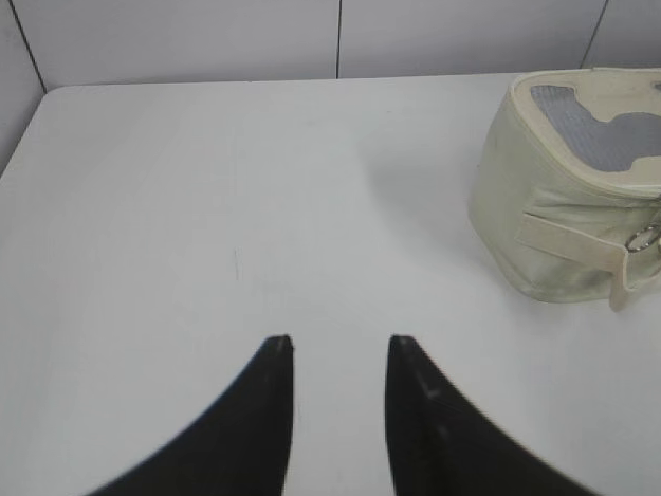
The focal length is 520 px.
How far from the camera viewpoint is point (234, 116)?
61.4 cm

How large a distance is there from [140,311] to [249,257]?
0.100 metres

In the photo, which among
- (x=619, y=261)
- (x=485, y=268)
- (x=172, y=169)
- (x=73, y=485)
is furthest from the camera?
(x=172, y=169)

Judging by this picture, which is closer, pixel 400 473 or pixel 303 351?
pixel 400 473

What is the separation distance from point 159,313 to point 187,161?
19.8 cm

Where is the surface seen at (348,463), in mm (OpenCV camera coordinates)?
(12, 140, 345)

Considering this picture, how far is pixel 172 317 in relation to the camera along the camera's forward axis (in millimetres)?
419

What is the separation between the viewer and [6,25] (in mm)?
574

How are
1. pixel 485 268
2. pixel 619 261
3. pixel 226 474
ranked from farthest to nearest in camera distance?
pixel 485 268
pixel 619 261
pixel 226 474

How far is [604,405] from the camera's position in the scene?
0.379 meters

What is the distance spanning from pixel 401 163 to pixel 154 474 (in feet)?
1.712

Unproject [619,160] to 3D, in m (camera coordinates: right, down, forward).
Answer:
(0.200, -0.061, 0.363)

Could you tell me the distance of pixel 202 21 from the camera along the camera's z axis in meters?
0.633

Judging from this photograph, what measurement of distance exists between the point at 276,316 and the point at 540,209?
218 mm

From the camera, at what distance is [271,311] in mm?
426

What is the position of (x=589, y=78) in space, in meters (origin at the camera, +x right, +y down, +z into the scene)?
(0.215, -0.141, 0.433)

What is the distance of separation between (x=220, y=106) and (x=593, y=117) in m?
0.414

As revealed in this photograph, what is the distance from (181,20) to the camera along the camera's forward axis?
628mm

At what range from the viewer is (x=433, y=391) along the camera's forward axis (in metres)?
0.092

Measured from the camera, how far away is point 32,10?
0.591 m

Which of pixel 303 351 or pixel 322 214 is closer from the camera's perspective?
pixel 303 351

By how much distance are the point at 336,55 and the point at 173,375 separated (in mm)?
485

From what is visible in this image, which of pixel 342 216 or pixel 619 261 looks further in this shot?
pixel 342 216
